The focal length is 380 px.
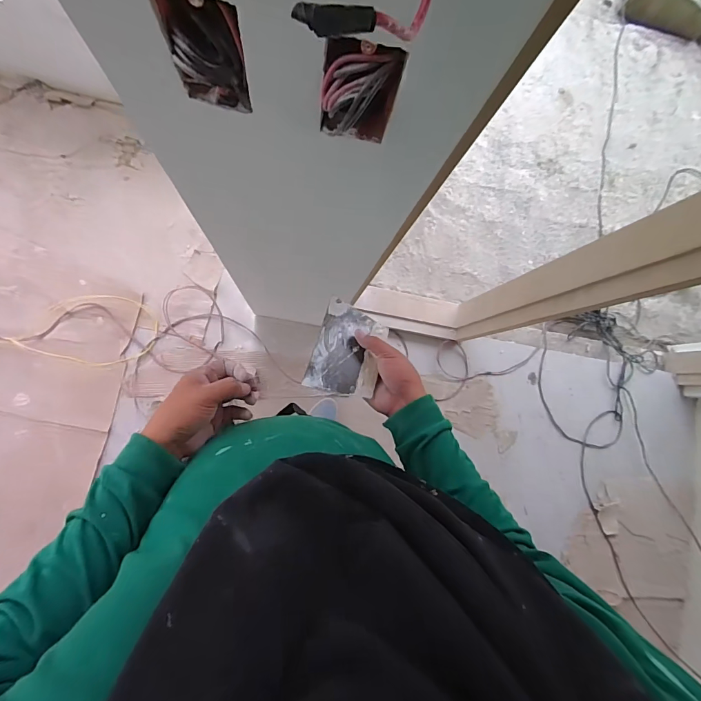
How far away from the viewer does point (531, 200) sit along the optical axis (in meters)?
1.763

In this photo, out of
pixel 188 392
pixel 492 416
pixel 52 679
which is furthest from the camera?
pixel 492 416

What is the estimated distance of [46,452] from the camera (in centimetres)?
133.4

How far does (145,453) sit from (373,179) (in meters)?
0.507

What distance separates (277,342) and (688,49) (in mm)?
2328

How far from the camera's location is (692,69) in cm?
177.7

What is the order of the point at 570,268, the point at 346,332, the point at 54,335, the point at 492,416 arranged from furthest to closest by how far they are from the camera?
the point at 492,416
the point at 54,335
the point at 570,268
the point at 346,332

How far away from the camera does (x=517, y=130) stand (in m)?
1.783

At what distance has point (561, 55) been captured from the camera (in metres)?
1.838

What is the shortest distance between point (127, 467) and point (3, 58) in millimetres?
2223

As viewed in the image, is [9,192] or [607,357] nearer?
[9,192]

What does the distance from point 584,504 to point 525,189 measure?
1.423 m

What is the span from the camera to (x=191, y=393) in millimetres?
423

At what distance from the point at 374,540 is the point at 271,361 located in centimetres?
122.8

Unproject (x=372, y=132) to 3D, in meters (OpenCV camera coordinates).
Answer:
(0.019, -0.190, 0.333)

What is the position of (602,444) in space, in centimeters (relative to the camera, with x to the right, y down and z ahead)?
(108.8, 40.6, 165.6)

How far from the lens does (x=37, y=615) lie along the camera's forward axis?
30.6 cm

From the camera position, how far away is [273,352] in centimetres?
142.9

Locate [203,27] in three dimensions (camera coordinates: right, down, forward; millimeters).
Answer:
(-103, -226, 269)

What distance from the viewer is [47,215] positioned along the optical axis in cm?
138.1

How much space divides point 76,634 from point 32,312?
1.508 m

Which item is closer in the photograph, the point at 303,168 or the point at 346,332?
the point at 346,332

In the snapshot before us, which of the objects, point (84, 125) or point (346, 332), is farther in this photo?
point (84, 125)
